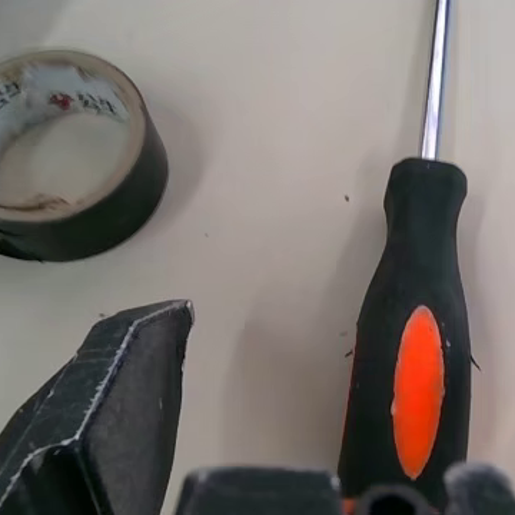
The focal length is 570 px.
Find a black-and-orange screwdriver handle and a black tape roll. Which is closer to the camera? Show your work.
Black-and-orange screwdriver handle: at (417, 348), depth ≈ 10.9 cm
Black tape roll: at (45, 135), depth ≈ 14.8 cm
Comparison: 10.9 < 14.8
Answer: black-and-orange screwdriver handle
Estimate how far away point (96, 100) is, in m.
0.147
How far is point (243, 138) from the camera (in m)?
0.154
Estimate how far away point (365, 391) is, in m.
0.109
